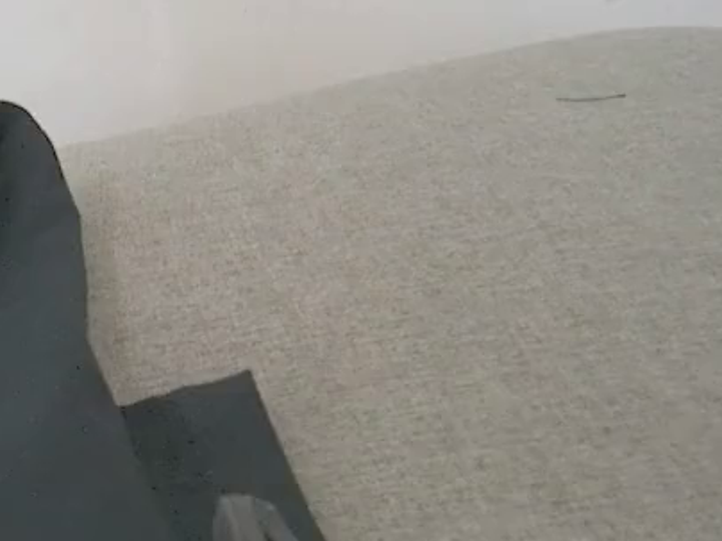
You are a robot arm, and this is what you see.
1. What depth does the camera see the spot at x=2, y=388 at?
That's 18.5 centimetres.
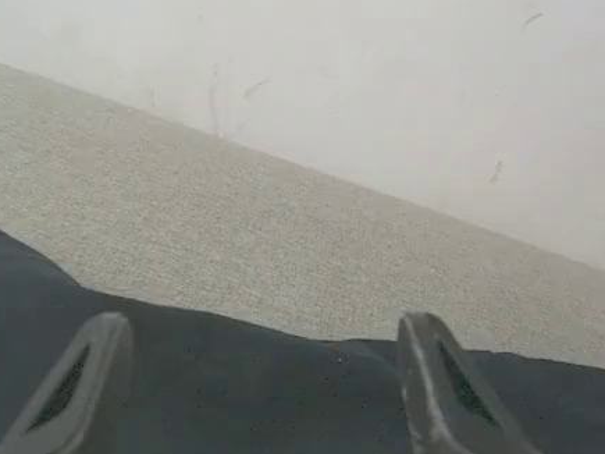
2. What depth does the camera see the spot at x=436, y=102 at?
That's 59.2 centimetres.
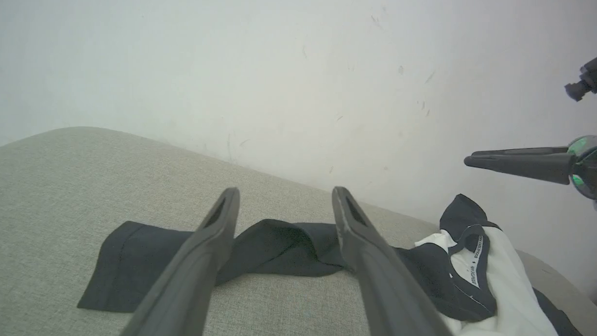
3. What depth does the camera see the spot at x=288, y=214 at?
That's 34.9 centimetres.
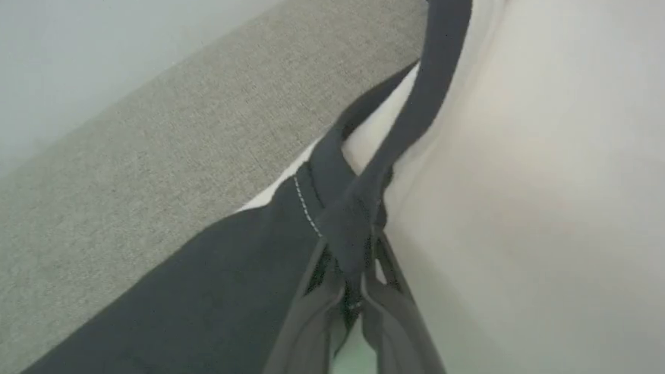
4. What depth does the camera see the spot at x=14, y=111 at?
That's 34.5 centimetres.
